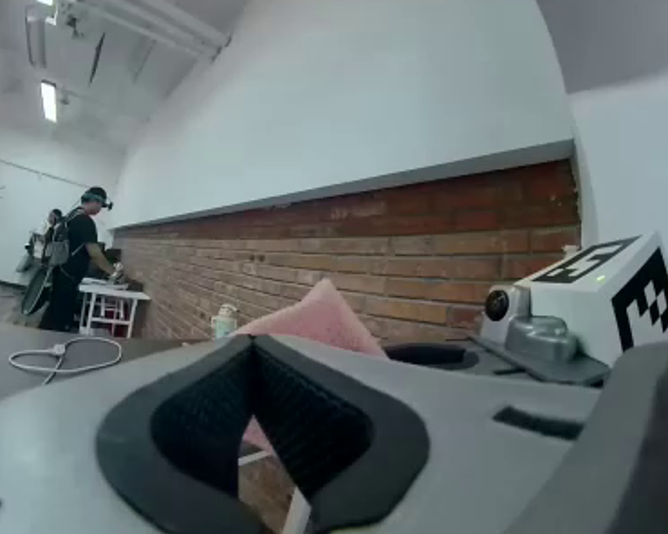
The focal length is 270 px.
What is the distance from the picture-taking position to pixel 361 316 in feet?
2.946

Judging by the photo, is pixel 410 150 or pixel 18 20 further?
pixel 18 20

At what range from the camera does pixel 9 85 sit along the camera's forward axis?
173.4cm

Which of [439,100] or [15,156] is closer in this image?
[439,100]

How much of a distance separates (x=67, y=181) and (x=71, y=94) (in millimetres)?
2062

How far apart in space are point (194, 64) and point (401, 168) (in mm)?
2799

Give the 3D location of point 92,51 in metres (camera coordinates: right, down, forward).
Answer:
(-2.140, -1.973, 1.331)

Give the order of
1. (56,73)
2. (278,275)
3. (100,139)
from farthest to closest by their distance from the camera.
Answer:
1. (100,139)
2. (56,73)
3. (278,275)

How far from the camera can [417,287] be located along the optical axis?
2.635 ft

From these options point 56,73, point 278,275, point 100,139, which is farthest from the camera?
point 100,139

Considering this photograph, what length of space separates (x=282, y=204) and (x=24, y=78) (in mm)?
5287

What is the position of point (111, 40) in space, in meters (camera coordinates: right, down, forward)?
(-2.149, -2.283, 1.505)

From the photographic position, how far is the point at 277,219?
118.9 centimetres

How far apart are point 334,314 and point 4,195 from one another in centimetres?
612.9

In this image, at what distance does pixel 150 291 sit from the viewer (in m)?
2.135

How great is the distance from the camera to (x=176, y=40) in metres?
1.404

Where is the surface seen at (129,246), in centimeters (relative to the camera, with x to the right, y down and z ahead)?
(-269.4, -16.5, 296.8)

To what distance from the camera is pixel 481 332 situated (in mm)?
691

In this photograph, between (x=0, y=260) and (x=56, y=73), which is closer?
(x=56, y=73)

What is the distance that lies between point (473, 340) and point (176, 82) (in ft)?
11.607

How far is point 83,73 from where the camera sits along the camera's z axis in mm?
1564

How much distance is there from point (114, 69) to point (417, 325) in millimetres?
3830

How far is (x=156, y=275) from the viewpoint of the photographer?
2104mm
